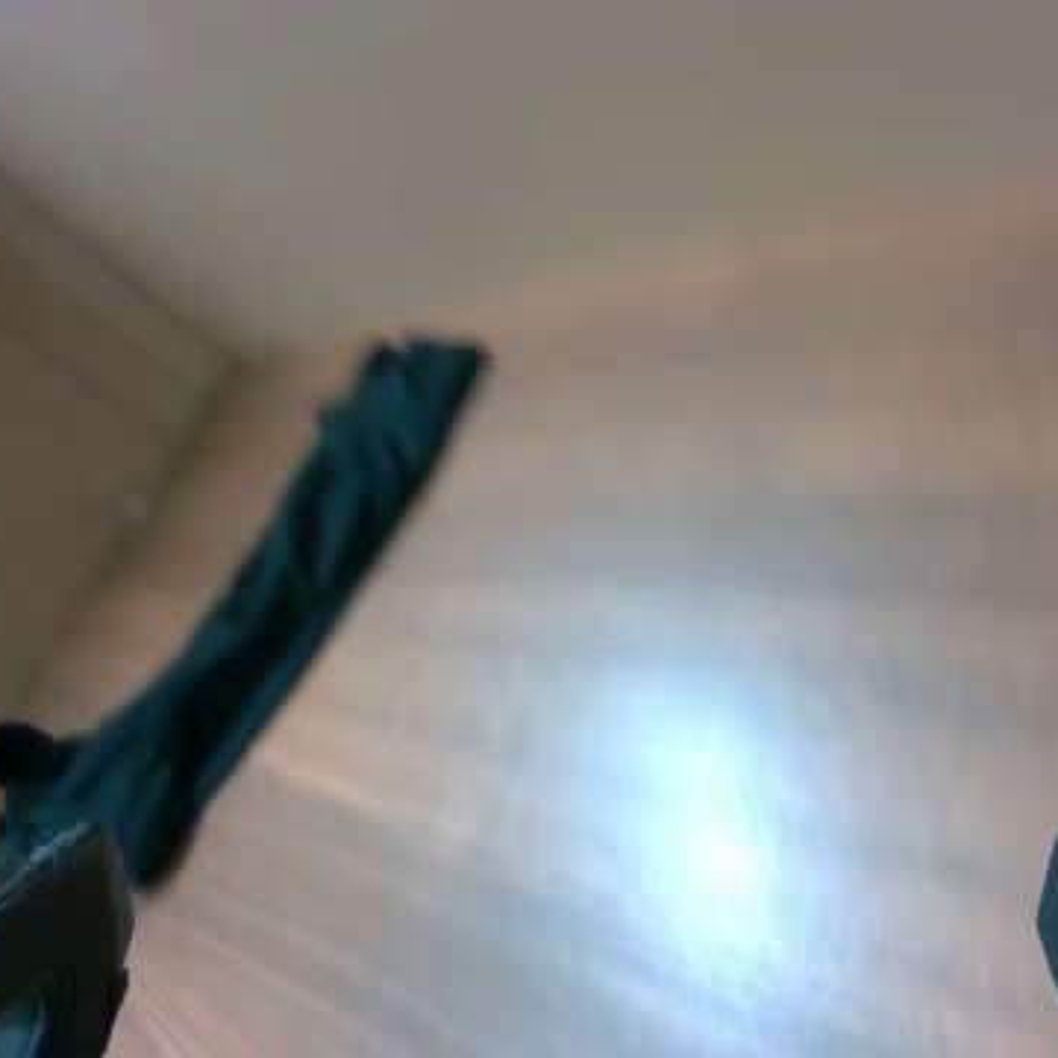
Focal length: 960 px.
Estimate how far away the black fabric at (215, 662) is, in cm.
64.6
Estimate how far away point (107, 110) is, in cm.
70.1
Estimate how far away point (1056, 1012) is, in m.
0.27
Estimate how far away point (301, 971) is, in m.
0.46
